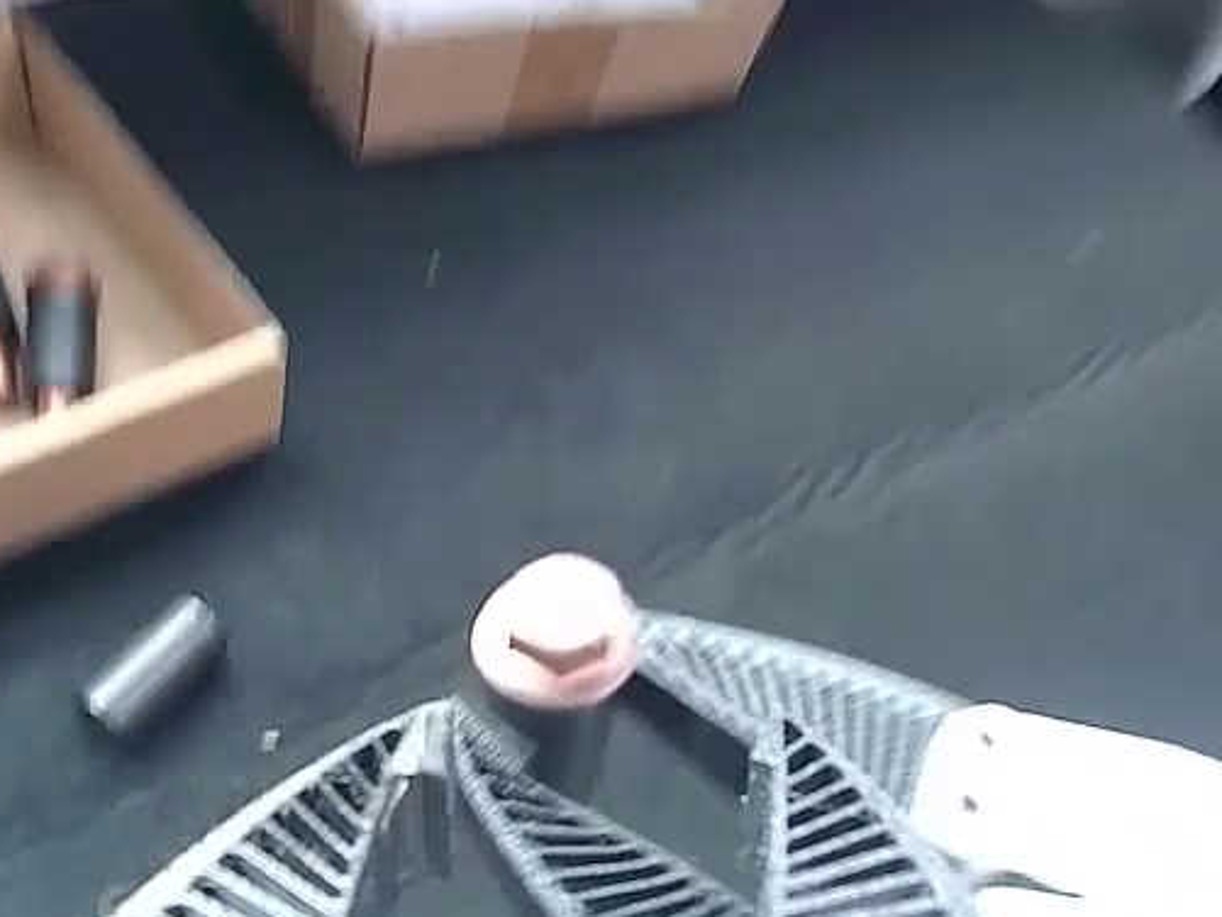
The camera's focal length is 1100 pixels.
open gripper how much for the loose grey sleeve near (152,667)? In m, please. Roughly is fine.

Around 0.02 meters.

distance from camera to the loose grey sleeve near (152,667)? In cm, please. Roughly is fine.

Around 26 centimeters.

